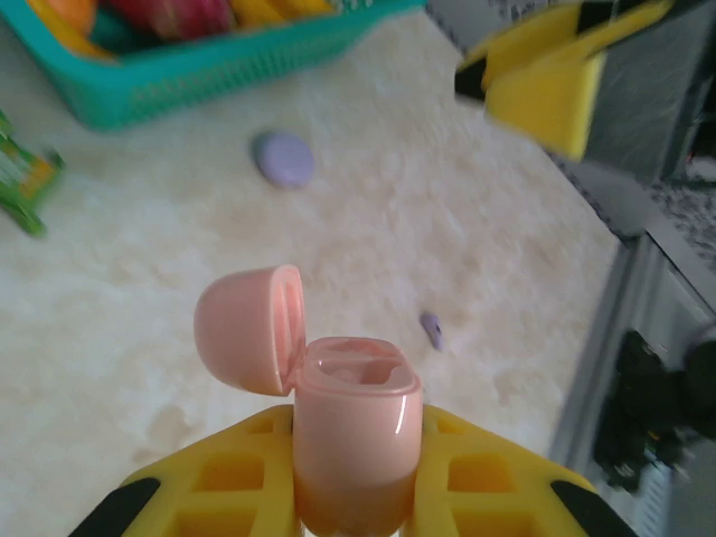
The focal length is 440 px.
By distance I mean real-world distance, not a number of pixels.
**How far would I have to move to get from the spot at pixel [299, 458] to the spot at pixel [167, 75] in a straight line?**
about 0.241m

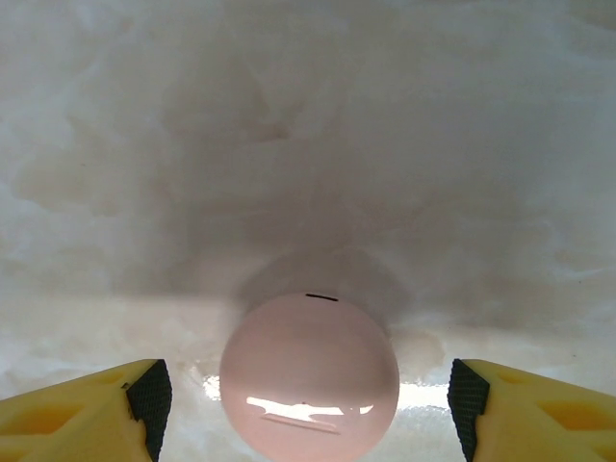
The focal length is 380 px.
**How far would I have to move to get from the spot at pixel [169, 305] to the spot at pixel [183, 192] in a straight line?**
about 0.036m

